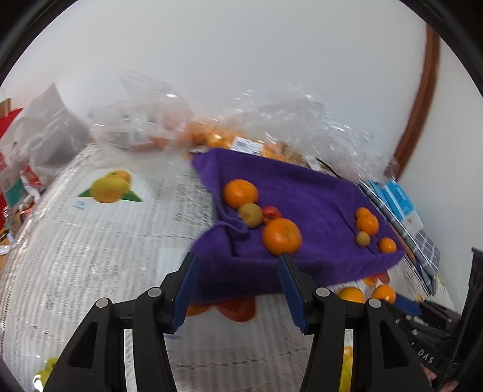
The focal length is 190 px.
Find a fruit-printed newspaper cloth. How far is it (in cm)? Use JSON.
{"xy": [100, 235], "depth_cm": 14.6}
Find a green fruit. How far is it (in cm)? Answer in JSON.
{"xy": [251, 214], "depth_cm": 19.9}
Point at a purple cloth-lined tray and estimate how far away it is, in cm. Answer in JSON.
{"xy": [305, 193], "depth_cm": 32.0}
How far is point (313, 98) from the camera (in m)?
0.399
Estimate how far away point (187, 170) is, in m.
0.275
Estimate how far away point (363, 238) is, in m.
0.239
